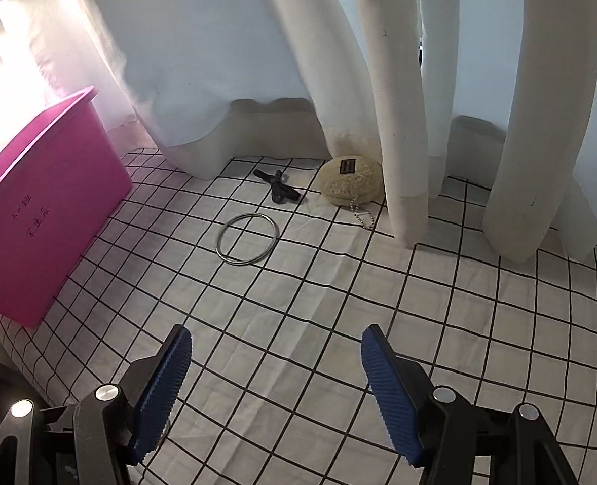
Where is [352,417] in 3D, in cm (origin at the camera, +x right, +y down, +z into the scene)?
(4.5, 13.9, 22.0)

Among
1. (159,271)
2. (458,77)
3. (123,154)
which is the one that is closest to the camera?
(458,77)

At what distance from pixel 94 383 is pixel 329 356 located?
0.259m

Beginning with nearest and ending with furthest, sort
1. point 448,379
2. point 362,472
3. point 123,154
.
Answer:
1. point 362,472
2. point 448,379
3. point 123,154

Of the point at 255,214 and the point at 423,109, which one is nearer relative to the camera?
the point at 423,109

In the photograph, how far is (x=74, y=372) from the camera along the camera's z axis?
0.275 m

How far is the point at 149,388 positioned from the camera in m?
0.074

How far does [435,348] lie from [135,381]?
0.790 ft

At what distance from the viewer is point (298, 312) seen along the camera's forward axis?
0.285 metres

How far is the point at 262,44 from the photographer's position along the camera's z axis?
1.026ft

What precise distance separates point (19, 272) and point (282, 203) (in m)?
0.369

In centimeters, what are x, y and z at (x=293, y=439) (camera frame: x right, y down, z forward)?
(-0.2, 15.7, 21.5)

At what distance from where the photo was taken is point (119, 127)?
50.8cm

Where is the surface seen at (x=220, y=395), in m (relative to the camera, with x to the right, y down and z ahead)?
(-0.068, 0.135, 0.247)

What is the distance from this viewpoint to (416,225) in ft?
0.931

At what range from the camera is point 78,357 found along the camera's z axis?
0.288m

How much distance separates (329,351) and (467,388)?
128 millimetres

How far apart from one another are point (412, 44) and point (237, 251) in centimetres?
27.0

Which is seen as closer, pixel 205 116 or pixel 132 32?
pixel 132 32

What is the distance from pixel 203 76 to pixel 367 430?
0.433 metres

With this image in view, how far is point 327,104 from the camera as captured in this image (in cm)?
30.2

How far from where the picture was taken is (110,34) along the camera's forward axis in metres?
0.255

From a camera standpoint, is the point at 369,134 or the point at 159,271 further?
the point at 159,271
